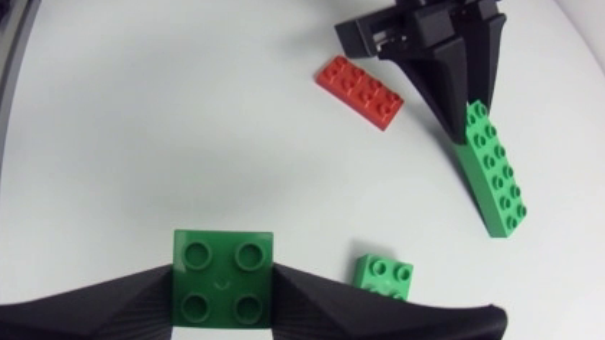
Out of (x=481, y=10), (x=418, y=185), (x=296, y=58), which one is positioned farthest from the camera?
(x=296, y=58)

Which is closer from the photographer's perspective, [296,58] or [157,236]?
[157,236]

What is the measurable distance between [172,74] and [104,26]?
106mm

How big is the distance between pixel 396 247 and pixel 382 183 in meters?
0.044

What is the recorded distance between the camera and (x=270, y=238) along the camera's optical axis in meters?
0.104

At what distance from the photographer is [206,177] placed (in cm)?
20.6

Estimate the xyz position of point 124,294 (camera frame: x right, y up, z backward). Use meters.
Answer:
(-0.036, -0.026, -0.058)

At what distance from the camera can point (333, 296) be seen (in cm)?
6.9

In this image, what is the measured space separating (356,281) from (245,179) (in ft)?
0.311

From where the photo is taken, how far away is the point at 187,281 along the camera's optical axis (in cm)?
9.5

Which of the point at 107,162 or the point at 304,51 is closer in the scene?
the point at 107,162

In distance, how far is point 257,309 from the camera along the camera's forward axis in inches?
3.91

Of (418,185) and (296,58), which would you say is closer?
(418,185)

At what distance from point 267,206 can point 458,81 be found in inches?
5.61

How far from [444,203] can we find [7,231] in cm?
32.4

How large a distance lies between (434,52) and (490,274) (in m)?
0.163

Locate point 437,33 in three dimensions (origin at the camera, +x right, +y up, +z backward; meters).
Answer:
(0.077, 0.073, -0.158)

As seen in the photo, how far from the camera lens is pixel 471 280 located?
8.13 inches

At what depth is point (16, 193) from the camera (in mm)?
177

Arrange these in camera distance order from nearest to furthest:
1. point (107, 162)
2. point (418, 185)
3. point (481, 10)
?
point (481, 10) < point (107, 162) < point (418, 185)

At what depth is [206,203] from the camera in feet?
0.654

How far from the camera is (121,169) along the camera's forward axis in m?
0.199

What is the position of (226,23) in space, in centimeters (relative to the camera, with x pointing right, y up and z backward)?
(-6.1, 13.0, -26.4)
